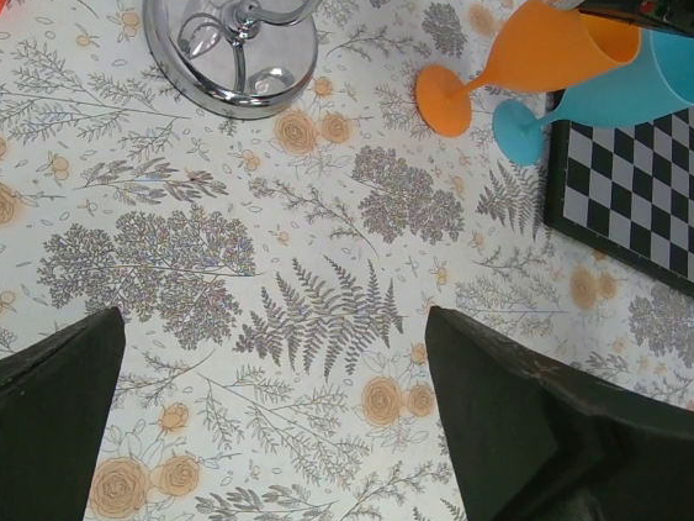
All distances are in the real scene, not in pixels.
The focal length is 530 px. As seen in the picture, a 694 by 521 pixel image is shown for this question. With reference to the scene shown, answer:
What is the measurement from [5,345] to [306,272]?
0.223 m

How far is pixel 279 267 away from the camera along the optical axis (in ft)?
1.381

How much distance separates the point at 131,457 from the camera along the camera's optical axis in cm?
34.1

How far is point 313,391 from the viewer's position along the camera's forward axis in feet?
1.375

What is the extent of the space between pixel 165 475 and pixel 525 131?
493mm

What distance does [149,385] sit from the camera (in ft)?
1.162

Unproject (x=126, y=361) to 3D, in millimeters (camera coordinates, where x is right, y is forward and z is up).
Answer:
(-151, 349, -69)

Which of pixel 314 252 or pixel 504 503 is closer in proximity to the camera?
pixel 504 503

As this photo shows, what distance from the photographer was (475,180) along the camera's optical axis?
0.551 meters

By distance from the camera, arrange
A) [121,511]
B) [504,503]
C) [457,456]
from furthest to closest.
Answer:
[121,511] → [457,456] → [504,503]

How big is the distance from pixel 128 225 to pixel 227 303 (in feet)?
0.302

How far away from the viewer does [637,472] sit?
2.62 inches

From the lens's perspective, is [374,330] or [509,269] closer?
[374,330]

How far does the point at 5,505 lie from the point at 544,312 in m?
0.553

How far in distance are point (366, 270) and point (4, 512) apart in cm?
39.2

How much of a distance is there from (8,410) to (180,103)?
0.359 meters

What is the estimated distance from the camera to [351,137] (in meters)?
0.480

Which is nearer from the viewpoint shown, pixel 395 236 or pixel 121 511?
pixel 121 511

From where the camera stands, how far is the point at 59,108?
0.351m

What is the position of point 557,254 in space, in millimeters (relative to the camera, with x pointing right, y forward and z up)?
(223, 596, 6)

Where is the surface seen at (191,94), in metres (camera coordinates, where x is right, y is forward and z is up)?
(-0.121, 0.398, 0.129)

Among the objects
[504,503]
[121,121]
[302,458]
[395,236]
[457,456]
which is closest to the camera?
[504,503]

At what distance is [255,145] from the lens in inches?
16.85
